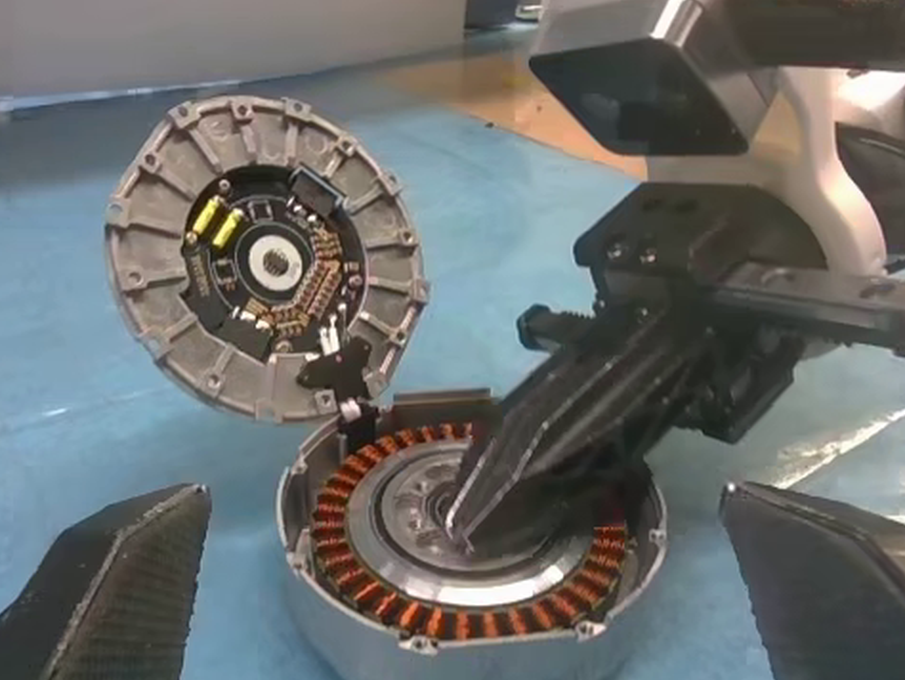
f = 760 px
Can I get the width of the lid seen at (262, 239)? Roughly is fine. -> 87 mm.
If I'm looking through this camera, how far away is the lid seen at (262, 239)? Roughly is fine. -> 206 mm.
